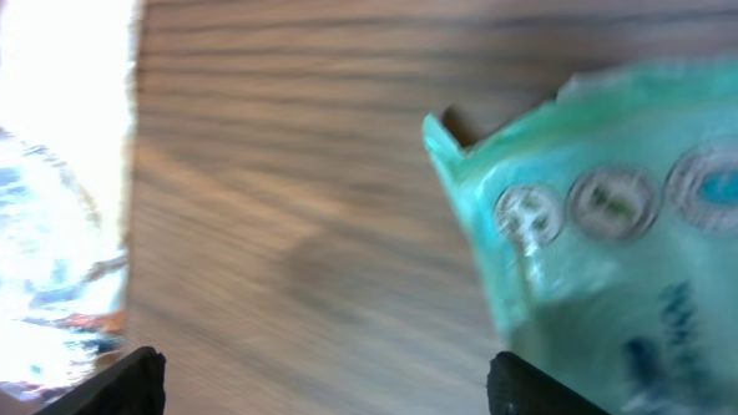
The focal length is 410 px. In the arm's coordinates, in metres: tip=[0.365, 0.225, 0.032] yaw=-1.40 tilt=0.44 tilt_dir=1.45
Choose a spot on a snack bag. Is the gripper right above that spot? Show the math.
Snack bag: at (38, 55)
Going straight down, the gripper lands at: (386, 298)
Offset right in the picture: about -0.124 m
Offset up in the picture: about 0.075 m
Picture right, in the arm's axes = (cos(yaw), sin(yaw)) = (cos(-1.40), sin(-1.40)) = (0.170, -0.985)
Picture up, in the arm's axes = (-sin(yaw), cos(yaw)) = (0.985, 0.170)
Move = offset right * picture right + offset up * picture up = -0.124 * (0.170, -0.985) + 0.075 * (0.985, 0.170) = (0.053, 0.135) m
Target = tip + move = (0.365, 0.225) + (0.053, 0.135) = (0.418, 0.360) m
Distance to move = sqrt(0.053^2 + 0.135^2) = 0.145 m
Lined up (within 0.02 m)? 0.145 >= 0.02, so no
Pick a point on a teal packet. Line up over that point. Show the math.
Teal packet: at (592, 193)
Going straight down, the gripper lands at: (386, 298)
Offset right in the picture: about 0.050 m
Offset up in the picture: about 0.040 m
Picture right, in the arm's axes = (cos(yaw), sin(yaw)) = (cos(-1.40), sin(-1.40)) = (0.170, -0.985)
Picture up, in the arm's axes = (-sin(yaw), cos(yaw)) = (0.985, 0.170)
Move = offset right * picture right + offset up * picture up = 0.050 * (0.170, -0.985) + 0.040 * (0.985, 0.170) = (0.048, -0.042) m
Target = tip + move = (0.365, 0.225) + (0.048, -0.042) = (0.413, 0.183) m
Distance to move = sqrt(0.048^2 + (-0.042)^2) = 0.064 m
Lined up before moving (within 0.02 m)? 0.064 >= 0.02, so no
